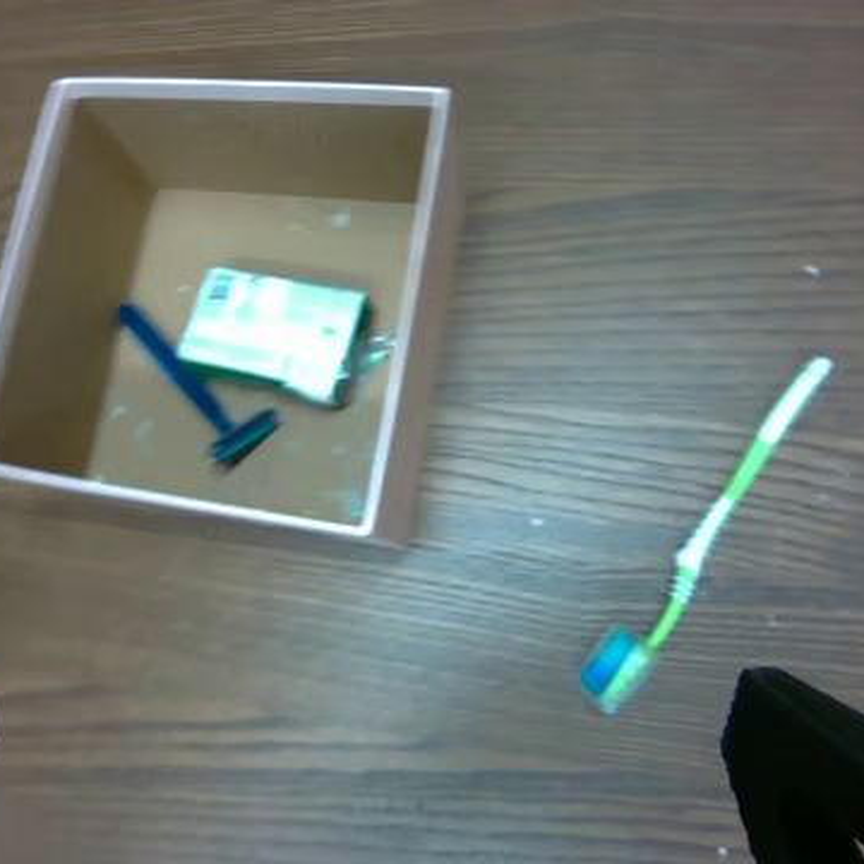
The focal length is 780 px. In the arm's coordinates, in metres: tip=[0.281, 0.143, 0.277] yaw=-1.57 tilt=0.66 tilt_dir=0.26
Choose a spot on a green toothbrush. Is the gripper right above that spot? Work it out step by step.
Green toothbrush: pixel (615, 675)
Going straight down, the gripper lands at: (464, 623)
Offset right in the image ≈ 0.067 m
Offset up in the image ≈ -0.021 m
Image right, in the arm's axes = (cos(yaw), sin(yaw)) = (cos(-1.57), sin(-1.57)) = (0.001, -1.000)
Image up, in the arm's axes = (-sin(yaw), cos(yaw)) = (1.000, 0.001)
Move = offset right · image right + offset up · image up = 0.067 · (0.001, -1.000) + (-0.021) · (1.000, 0.001) = (-0.021, -0.067) m
Goal = tip + move = (0.281, 0.143) + (-0.021, -0.067) = (0.260, 0.076) m
Length of the move = √((-0.021)² + (-0.067)²) = 0.070 m
Lined up (within 0.02 m)? 0.070 ≥ 0.02, so no
